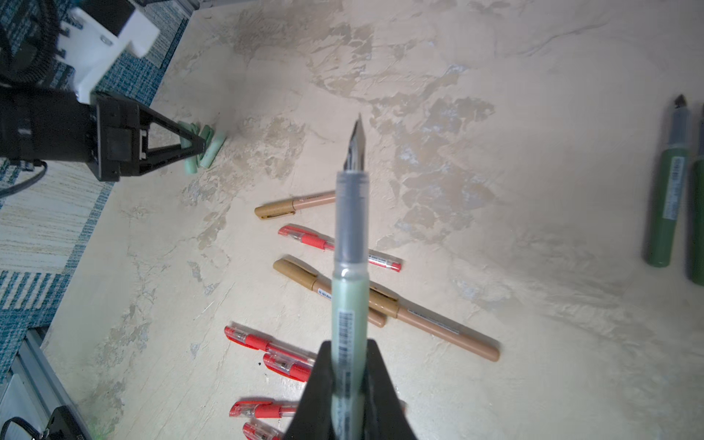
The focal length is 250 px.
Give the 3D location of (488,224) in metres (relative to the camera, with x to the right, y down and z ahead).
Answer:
(0.124, 0.006, 0.219)

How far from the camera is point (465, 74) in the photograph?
260mm

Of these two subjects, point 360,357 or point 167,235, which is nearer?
point 360,357

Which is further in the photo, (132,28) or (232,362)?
(232,362)

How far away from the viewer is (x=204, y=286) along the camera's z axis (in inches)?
13.17

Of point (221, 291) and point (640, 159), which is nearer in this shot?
point (640, 159)

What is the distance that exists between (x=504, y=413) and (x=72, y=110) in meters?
0.408

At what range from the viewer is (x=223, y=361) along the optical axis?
0.294m

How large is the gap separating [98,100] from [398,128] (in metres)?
0.269

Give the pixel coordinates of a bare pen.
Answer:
(349, 267)

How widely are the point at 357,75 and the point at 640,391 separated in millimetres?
364

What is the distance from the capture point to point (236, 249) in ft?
1.074

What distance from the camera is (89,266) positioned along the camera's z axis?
46.2 centimetres

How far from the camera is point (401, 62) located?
29.6 centimetres

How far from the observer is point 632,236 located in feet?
0.591

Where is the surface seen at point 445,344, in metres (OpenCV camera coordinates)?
(0.083, 0.101, 0.210)

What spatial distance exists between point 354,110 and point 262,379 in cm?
30.7

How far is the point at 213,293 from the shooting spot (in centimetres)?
32.5
